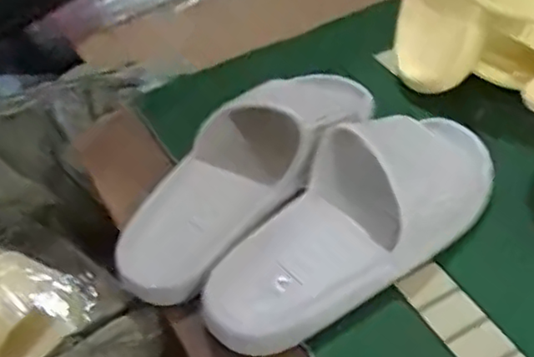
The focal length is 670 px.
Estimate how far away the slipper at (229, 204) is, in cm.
53.0
